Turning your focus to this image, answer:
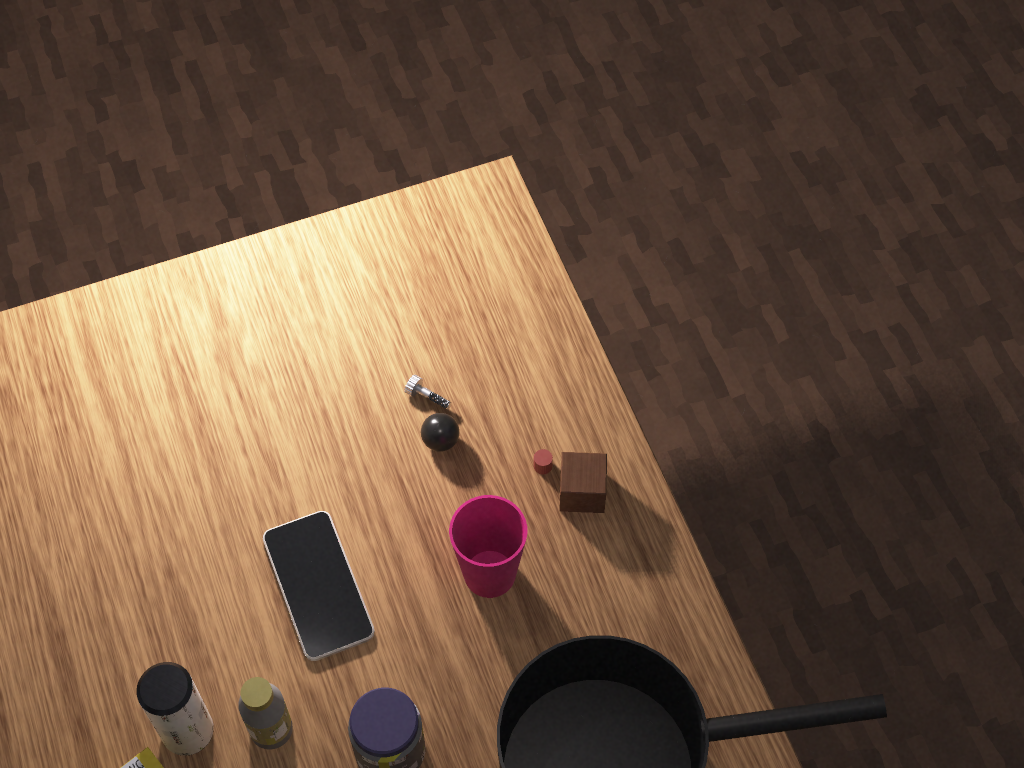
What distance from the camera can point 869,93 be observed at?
120.43 inches

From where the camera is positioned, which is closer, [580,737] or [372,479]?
[580,737]

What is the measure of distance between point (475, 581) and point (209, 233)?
1.370m

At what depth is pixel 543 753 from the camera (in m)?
1.674

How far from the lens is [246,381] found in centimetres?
189.1

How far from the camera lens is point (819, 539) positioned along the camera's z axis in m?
2.619

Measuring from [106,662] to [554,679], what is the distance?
0.465 meters

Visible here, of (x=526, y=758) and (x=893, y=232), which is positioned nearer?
(x=526, y=758)

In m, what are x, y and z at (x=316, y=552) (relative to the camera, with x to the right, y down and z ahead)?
(-0.209, 0.180, 1.778)

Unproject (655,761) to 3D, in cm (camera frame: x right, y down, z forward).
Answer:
(14.4, 37.8, 167.0)

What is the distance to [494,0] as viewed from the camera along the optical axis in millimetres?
3172

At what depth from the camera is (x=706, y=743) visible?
1565mm

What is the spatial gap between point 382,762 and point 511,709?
0.136m

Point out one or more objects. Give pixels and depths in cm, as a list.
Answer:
- phone [318,586]: 175.9 cm
- jar [386,730]: 158.9 cm

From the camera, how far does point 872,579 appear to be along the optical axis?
8.481 feet

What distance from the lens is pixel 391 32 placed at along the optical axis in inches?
123.36

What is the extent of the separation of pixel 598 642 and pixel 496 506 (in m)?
0.181
